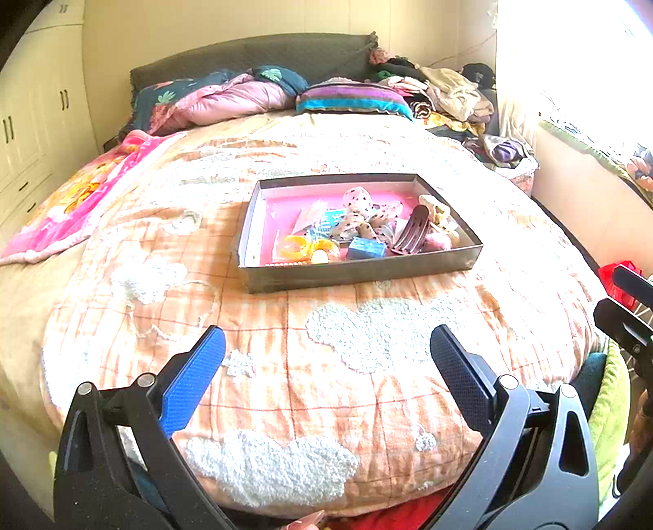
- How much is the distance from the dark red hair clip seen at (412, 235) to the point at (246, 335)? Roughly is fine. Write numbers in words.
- twenty-three centimetres
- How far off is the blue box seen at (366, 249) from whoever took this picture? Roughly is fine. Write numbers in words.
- twenty-nine centimetres
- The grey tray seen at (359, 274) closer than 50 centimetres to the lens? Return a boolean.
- true
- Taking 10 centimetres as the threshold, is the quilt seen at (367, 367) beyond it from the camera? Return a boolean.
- true
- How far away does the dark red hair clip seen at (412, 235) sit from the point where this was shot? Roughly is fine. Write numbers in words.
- thirty-one centimetres
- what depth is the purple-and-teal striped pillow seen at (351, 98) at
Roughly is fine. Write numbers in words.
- one hundred eight centimetres
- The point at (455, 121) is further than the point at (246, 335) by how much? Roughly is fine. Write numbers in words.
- one hundred twenty-one centimetres
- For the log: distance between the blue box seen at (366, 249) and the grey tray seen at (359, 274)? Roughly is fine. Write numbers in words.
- three centimetres
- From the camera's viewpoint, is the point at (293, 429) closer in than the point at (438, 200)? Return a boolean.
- true
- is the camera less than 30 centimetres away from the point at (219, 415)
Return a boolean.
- true
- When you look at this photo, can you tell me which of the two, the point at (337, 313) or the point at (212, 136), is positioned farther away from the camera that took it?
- the point at (212, 136)
